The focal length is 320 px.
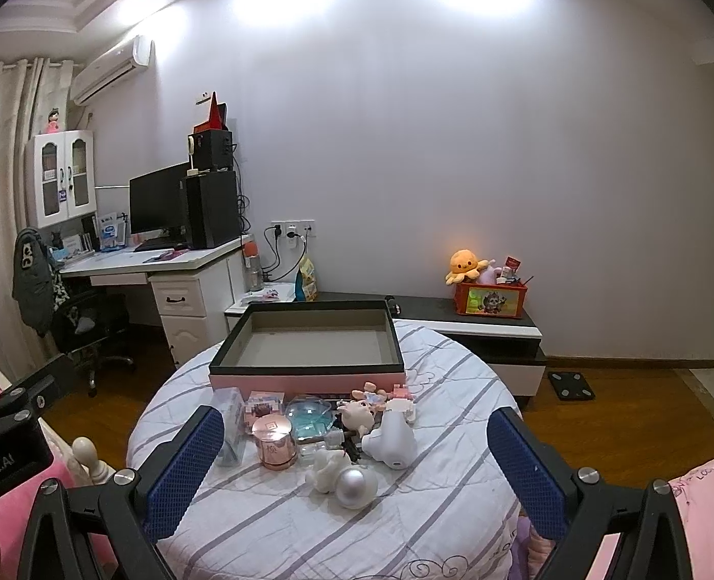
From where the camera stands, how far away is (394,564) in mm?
195

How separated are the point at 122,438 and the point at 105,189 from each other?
1822mm

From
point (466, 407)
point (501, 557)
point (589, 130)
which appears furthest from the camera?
point (589, 130)

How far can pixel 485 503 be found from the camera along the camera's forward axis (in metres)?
0.248

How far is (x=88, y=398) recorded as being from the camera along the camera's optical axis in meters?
1.298

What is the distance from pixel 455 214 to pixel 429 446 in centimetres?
132.8

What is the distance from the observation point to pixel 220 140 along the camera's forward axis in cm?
132.9

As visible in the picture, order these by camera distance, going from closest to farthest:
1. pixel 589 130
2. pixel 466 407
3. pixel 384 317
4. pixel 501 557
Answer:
1. pixel 501 557
2. pixel 466 407
3. pixel 384 317
4. pixel 589 130

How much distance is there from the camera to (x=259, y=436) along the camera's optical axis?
0.297 meters

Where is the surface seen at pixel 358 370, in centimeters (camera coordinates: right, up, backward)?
(0.2, -10.6, -41.1)

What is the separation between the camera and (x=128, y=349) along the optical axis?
1.836m

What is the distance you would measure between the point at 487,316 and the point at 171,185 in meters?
1.793

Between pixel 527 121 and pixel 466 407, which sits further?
pixel 527 121

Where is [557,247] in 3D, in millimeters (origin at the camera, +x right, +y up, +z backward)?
(1059, 252, -1419)

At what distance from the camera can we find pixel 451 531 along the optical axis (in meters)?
0.224

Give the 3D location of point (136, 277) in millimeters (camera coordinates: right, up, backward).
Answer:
(-1057, 88, -1248)

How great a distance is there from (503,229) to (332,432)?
56.48 inches

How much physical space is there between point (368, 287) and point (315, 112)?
96.6 cm

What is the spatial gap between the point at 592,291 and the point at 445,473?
67.43 inches

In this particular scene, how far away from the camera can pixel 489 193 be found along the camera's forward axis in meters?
1.408

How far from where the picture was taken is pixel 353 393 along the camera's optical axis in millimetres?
382

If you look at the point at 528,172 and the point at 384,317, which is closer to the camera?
the point at 384,317

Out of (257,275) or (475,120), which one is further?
(257,275)
